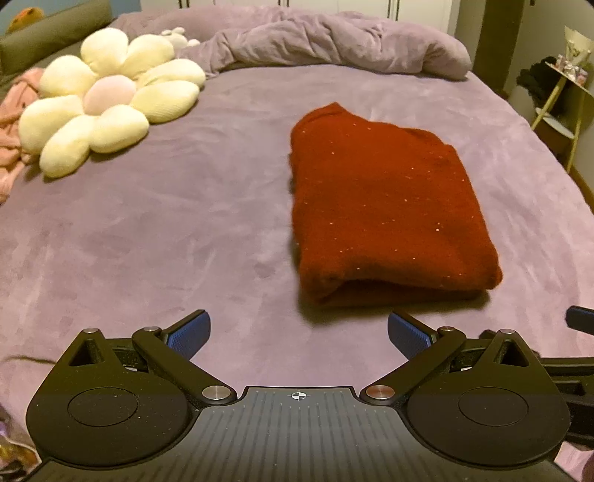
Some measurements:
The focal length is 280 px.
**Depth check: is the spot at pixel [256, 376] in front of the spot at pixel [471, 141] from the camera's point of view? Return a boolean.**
True

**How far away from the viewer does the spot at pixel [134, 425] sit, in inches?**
1.7 inches

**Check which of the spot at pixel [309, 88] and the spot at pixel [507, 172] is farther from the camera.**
The spot at pixel [309, 88]

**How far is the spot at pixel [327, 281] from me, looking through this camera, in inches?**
9.0 inches

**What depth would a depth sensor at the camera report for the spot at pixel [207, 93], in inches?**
25.9 inches

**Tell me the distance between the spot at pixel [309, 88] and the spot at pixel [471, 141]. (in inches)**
16.4 inches

